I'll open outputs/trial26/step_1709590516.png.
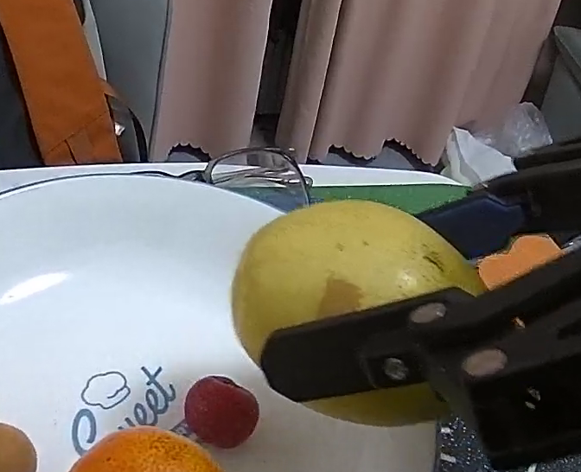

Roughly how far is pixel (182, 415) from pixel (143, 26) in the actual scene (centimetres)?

approx. 45.7 centimetres

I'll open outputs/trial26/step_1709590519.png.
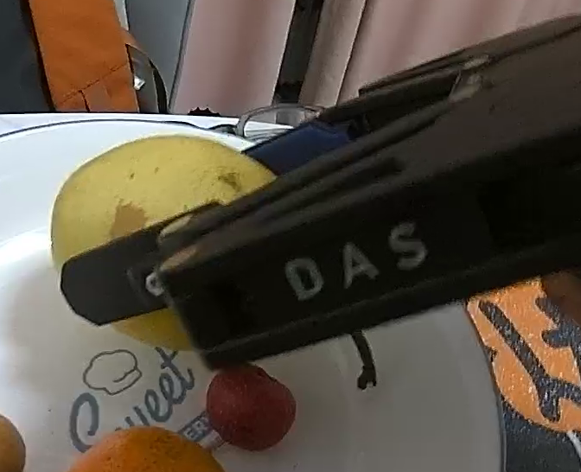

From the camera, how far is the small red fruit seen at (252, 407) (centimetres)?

approx. 17.3 centimetres

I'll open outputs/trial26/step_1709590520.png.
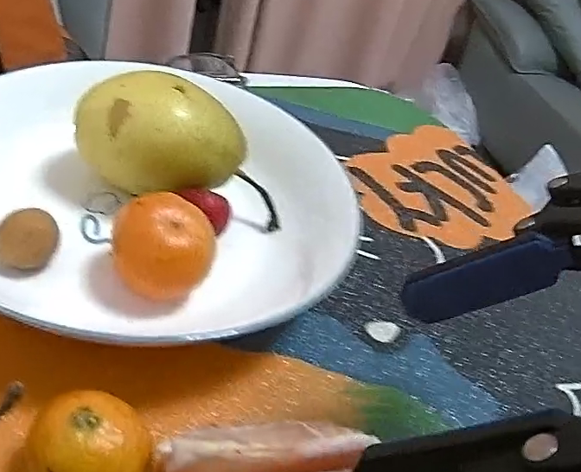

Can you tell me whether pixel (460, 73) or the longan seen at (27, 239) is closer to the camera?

the longan seen at (27, 239)

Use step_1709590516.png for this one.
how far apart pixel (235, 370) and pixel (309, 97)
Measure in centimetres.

approx. 145.0 centimetres

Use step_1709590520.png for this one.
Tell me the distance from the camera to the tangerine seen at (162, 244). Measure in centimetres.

approx. 24.4 centimetres

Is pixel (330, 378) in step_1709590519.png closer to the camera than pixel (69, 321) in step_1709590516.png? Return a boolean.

true

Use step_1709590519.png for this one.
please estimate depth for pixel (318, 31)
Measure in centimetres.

approx. 158.9 centimetres

